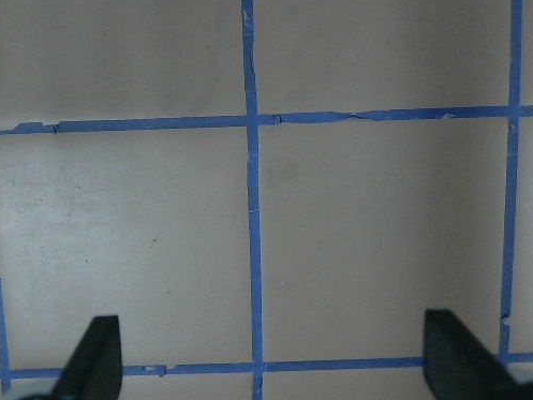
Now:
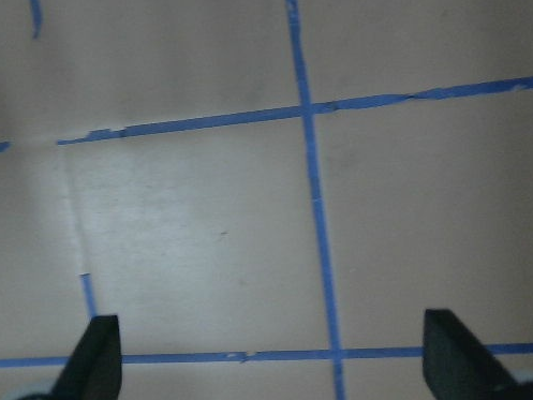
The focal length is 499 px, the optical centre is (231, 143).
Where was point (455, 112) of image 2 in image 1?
[390, 134]
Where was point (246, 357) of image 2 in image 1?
[165, 371]
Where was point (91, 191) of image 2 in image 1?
[13, 188]
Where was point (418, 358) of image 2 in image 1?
[338, 372]
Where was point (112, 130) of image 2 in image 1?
[44, 124]
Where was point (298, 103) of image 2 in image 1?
[244, 113]
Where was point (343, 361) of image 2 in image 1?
[264, 375]
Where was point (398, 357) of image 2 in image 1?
[319, 371]
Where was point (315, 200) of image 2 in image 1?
[252, 211]
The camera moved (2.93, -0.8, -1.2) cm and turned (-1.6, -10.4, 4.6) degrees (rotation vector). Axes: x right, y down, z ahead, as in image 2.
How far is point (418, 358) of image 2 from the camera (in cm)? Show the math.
In image 1: (338, 372)
Lens distortion: small
With the camera's turn undone = (338, 372) rotated by (1.6, 10.4, -4.6) degrees = (455, 355)
Parallax in x = 455 − 418 = 37 px
Pixels from centre = 455 − 231 = 224 px
Depth = (focal length × move right − pixels from centre × move ahead) ÷ parallax = (499 × 2.93 − 224 × (-1.2)) ÷ 37 = (1462.07 − (-268.8)) ÷ 37 = 1730.87 ÷ 37 = 46.8 cm
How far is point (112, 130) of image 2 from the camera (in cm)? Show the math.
In image 1: (44, 124)
Lens distortion: small
With the camera's turn undone = (44, 124) rotated by (1.6, 10.4, -4.6) degrees = (140, 122)
Parallax in x = 140 − 112 = 28 px
Pixels from centre = 140 − 231 = -91 px
Depth = (focal length × move right − pixels from centre × move ahead) ÷ parallax = (499 × 2.93 − (-91) × (-1.2)) ÷ 28 = (1462.07 − 109.2) ÷ 28 = 1352.87 ÷ 28 = 48.3 cm
